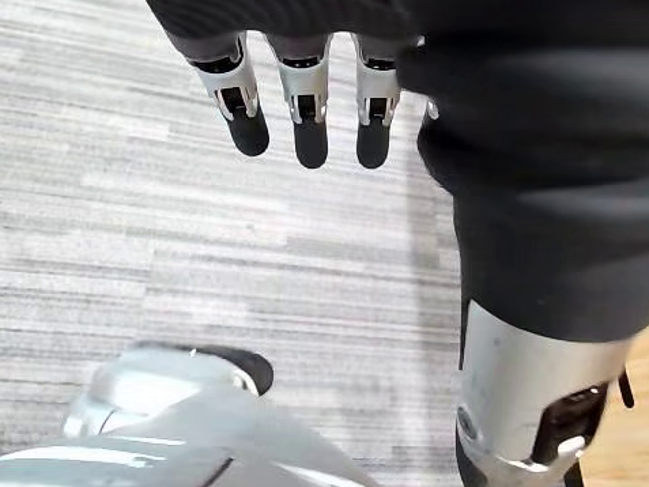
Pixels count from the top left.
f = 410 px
The distance between the lens and the surface at column 359, row 153 is 198 mm.
The z-distance from the camera to the surface at column 444, row 476 is 579 mm.
The range from the camera to the surface at column 501, row 268 is 67 mm.
The image puts the surface at column 365, row 389 at a depth of 615 mm.
